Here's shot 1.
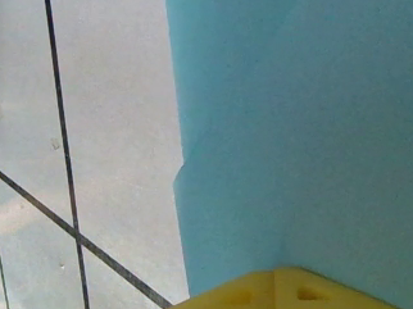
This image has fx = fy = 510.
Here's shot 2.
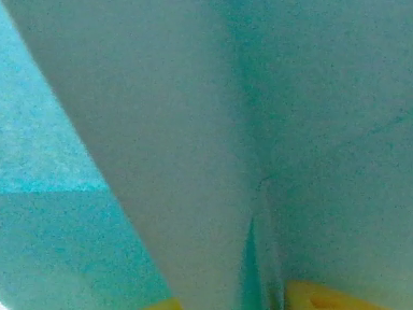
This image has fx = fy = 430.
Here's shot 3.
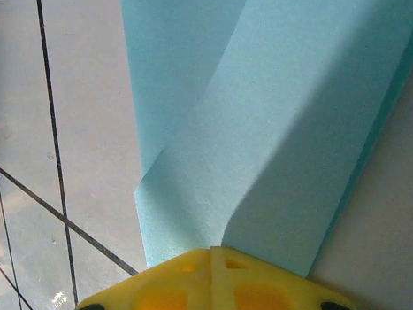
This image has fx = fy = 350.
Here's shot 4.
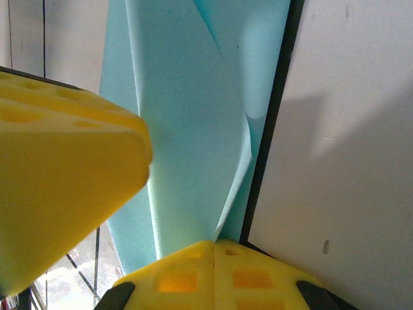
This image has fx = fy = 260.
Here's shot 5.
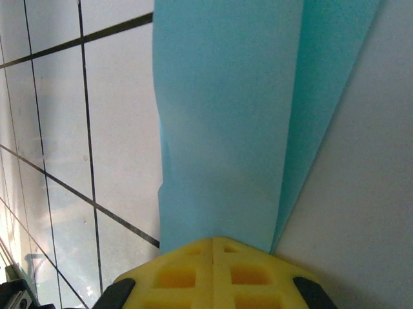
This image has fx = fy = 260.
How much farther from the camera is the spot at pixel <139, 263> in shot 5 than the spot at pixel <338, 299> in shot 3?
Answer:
2.7 in
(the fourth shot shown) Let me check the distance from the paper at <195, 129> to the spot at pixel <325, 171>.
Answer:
approx. 1.7 in
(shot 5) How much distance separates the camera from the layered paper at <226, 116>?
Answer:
approx. 3.3 in
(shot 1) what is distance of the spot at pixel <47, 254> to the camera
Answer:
approx. 8.1 in
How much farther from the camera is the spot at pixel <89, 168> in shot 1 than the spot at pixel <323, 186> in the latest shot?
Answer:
3.4 in
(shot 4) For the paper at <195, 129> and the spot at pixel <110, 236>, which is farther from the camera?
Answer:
the spot at pixel <110, 236>
